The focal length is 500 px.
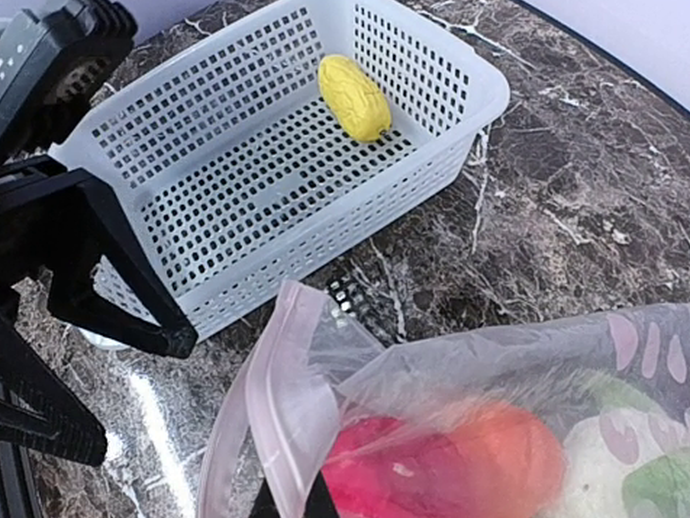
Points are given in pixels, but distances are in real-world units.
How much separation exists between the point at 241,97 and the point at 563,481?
1.433 ft

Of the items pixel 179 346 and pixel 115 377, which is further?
pixel 115 377

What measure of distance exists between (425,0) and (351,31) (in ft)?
0.586

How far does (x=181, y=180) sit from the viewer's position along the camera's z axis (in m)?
0.484

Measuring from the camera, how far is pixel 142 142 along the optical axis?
1.493 ft

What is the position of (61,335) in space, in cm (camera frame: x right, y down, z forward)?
(-27.0, 7.7, 42.0)

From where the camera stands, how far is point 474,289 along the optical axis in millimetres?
371

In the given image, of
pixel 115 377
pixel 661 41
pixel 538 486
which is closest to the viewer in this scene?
pixel 538 486

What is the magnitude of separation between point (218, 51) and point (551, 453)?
434 millimetres

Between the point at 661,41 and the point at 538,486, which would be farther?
the point at 661,41

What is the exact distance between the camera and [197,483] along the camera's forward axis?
330 mm

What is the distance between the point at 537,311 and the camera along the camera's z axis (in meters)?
0.352

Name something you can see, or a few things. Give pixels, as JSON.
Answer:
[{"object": "white mesh basket", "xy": [319, 227]}]

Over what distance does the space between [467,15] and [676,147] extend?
0.294 m

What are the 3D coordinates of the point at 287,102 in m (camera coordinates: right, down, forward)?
(-0.059, -0.165, 0.503)

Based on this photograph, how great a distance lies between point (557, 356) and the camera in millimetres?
249

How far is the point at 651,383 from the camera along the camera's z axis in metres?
0.265

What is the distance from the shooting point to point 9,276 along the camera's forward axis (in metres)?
0.168
